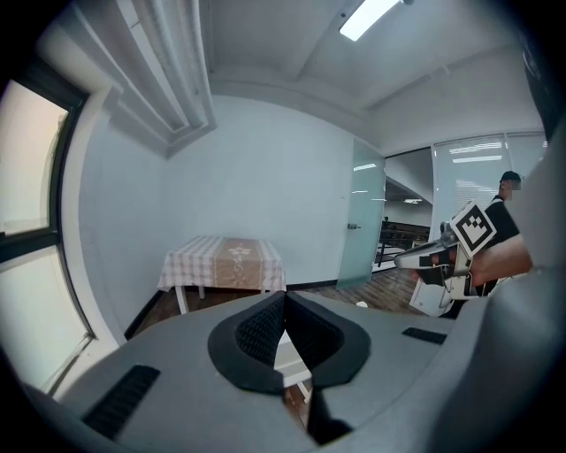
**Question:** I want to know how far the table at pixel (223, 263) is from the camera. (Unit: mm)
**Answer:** 828 mm

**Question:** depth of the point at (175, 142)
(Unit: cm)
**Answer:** 115.6 cm

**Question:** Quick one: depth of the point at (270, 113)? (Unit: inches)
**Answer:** 56.2 in

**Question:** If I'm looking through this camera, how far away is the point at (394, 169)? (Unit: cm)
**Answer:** 230.7 cm

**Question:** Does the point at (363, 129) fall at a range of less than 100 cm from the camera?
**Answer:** No

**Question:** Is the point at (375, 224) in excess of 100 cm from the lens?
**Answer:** Yes

